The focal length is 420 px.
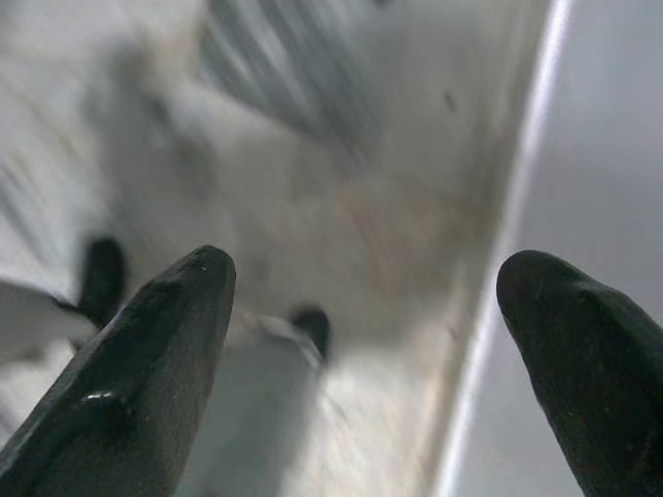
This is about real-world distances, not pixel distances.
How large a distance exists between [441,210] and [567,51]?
0.257 meters

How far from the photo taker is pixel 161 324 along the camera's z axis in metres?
0.066

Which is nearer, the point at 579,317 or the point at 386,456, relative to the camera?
the point at 579,317

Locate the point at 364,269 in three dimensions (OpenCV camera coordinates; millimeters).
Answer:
(51, 36, 642)

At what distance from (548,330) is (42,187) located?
755 mm

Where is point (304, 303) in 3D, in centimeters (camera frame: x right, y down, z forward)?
(-4.0, 8.8, 64.2)

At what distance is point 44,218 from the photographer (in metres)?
0.646

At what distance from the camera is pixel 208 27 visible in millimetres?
653

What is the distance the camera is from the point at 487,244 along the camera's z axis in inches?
23.62

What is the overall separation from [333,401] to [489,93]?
533 mm

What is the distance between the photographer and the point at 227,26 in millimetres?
653

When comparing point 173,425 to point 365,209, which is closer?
point 173,425

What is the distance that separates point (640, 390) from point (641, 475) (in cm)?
1.2

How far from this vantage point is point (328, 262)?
2.110 ft

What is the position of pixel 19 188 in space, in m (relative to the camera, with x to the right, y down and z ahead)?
(-0.483, -0.089, 0.648)

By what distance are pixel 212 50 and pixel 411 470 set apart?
2.363 ft

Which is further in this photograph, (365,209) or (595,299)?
(365,209)

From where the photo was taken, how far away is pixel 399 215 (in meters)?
0.642

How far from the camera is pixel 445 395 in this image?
0.638m

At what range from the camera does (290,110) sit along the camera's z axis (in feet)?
2.129

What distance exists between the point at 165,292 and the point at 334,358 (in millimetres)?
593
